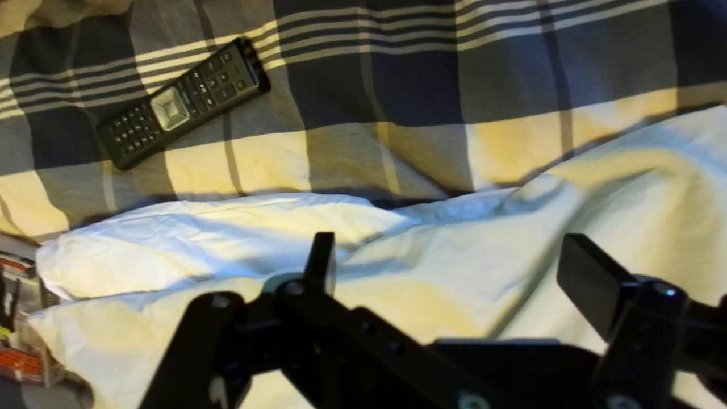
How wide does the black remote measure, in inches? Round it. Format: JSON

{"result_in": 2}

